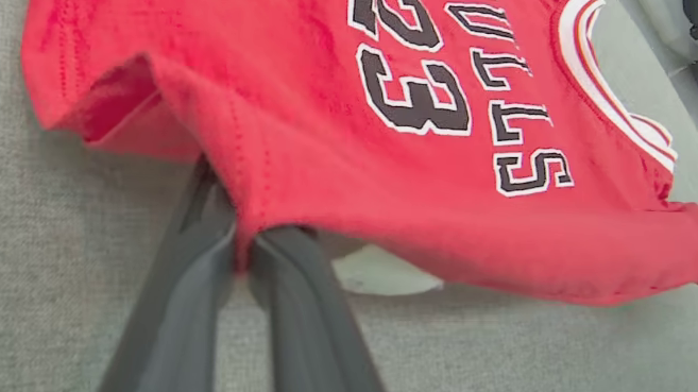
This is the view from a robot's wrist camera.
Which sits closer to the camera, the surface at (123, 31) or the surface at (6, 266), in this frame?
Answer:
the surface at (6, 266)
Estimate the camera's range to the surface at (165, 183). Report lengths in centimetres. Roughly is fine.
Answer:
approximately 16 cm
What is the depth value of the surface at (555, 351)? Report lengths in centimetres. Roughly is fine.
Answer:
approximately 28 cm
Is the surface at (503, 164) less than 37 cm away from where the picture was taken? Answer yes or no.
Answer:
yes
